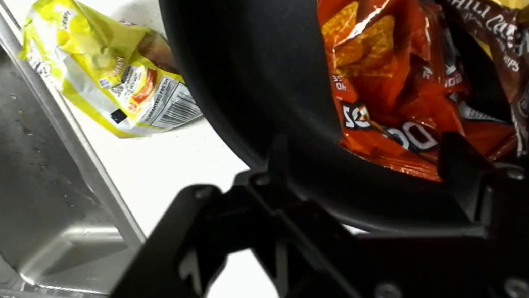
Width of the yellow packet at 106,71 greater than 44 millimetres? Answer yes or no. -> yes
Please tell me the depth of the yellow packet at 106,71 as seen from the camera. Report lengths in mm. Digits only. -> 260
